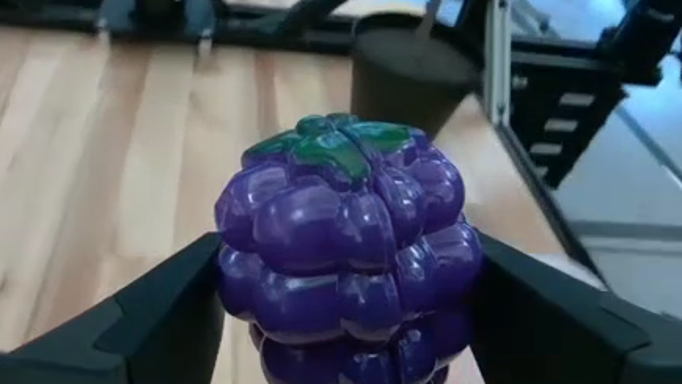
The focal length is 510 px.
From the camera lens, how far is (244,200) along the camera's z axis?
0.09 m

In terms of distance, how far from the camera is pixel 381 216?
0.08 m

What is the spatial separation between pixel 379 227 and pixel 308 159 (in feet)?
0.06

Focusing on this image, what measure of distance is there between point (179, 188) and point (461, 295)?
0.34 meters

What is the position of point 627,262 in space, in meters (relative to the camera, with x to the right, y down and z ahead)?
(0.900, 0.218, 1.714)

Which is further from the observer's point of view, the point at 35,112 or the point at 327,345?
the point at 35,112

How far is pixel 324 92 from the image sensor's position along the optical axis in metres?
0.54

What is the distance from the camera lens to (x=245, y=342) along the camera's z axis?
31.9 cm

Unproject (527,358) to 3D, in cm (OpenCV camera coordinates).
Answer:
(2.8, 2.5, 8.2)

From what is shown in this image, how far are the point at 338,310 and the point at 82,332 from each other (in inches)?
1.46

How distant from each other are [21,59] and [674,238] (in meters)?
2.02

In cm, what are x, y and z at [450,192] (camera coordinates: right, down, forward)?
(1.8, 0.0, 8.9)

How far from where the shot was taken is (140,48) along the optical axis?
0.53 metres

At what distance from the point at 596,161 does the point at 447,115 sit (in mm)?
1861

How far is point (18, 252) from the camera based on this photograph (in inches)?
12.73

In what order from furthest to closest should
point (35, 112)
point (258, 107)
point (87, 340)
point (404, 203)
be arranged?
point (258, 107) > point (35, 112) > point (404, 203) > point (87, 340)

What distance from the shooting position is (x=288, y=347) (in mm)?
87

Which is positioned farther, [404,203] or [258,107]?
[258,107]

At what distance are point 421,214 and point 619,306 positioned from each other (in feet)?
0.10

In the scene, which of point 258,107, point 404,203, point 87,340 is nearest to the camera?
point 87,340

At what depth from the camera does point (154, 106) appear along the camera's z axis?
0.46 m

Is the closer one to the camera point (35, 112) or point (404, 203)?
point (404, 203)

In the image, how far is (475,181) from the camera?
485mm
